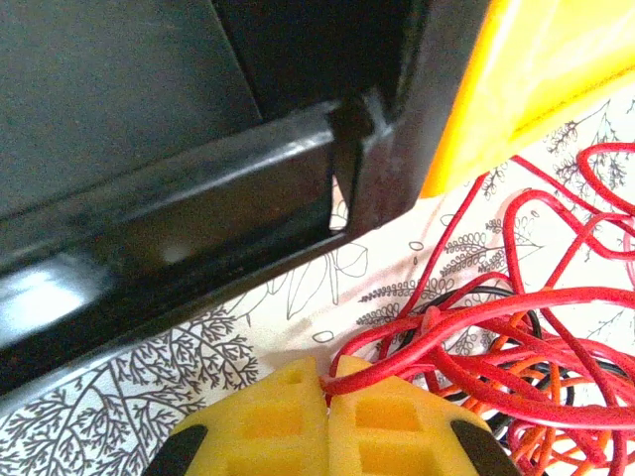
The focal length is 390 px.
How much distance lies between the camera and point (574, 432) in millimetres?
86

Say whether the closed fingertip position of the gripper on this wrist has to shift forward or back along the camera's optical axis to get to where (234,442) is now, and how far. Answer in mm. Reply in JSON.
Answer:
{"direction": "back", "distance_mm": 34}

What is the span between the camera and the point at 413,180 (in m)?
0.058

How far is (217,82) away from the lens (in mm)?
83

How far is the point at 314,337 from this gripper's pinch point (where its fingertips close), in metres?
0.011

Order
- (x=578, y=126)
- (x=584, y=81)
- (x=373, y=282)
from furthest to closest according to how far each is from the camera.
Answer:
1. (x=578, y=126)
2. (x=373, y=282)
3. (x=584, y=81)

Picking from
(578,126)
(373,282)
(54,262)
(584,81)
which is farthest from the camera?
(578,126)

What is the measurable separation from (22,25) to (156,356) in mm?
69

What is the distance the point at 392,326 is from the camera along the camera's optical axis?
99 mm

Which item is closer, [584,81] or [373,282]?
[584,81]

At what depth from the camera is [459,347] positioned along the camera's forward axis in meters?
0.112

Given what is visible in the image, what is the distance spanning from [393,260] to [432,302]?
0.017 meters

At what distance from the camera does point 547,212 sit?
4.76 inches

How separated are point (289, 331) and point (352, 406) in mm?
29

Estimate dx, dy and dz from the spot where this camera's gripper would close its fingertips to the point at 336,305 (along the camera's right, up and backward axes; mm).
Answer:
(2, 17, -4)

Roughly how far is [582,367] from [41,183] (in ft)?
0.418

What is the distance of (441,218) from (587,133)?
2.53 inches

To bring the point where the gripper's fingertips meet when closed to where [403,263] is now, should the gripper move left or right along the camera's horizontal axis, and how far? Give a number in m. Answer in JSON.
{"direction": "right", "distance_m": 0.020}

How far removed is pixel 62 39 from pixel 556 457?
0.168 metres

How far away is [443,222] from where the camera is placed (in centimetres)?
10.7

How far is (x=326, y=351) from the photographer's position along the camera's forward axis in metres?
0.097

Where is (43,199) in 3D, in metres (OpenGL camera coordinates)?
(-0.053, 0.007, -0.073)

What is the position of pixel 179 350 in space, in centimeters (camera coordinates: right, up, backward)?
(-3.1, -2.5, -8.5)

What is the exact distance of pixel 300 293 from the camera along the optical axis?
0.308ft

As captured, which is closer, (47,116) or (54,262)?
(54,262)

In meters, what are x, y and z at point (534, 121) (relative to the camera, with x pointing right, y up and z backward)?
(0.038, 0.021, -0.069)

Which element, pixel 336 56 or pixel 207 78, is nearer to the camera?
pixel 336 56
